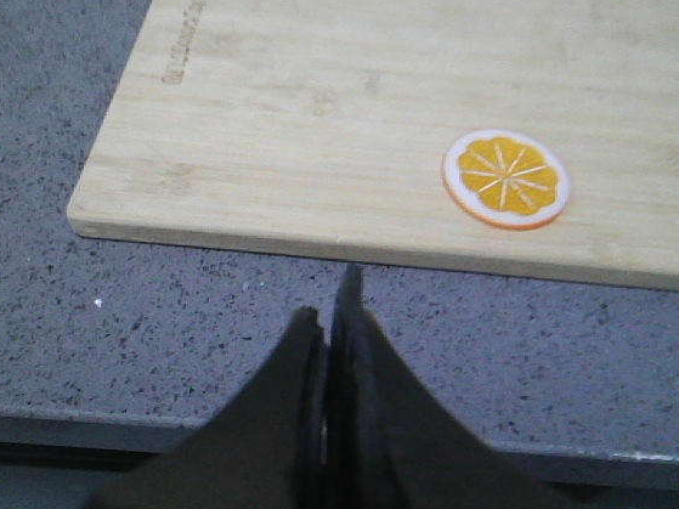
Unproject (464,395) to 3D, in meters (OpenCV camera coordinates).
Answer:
(0.049, 0.055, 0.238)

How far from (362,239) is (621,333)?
116mm

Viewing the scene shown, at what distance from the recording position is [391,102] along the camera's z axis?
303mm

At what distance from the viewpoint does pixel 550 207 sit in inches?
10.46

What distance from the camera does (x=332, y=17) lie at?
1.109 ft

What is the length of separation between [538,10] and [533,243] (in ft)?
0.564

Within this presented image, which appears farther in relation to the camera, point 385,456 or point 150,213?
point 150,213

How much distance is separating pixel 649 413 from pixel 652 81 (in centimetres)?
18.3

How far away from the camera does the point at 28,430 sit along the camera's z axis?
0.760 feet

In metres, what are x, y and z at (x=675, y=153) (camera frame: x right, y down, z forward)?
(0.166, -0.050, 0.293)

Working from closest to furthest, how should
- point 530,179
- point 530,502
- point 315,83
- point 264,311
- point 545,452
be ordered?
point 530,502, point 545,452, point 264,311, point 530,179, point 315,83

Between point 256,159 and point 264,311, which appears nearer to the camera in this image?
point 264,311

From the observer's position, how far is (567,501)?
0.213ft

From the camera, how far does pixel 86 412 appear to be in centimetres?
22.8

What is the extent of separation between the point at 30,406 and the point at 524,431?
0.185m

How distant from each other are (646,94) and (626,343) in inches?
5.67

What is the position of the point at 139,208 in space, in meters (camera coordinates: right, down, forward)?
(-0.087, -0.020, 0.259)

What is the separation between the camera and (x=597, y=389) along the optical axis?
243mm

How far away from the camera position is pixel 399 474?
6.7 centimetres

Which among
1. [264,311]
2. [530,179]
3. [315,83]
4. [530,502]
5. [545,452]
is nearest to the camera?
[530,502]

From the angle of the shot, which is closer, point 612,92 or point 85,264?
point 85,264

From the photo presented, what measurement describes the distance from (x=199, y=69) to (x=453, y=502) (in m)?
0.288

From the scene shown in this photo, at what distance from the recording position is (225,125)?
289 millimetres
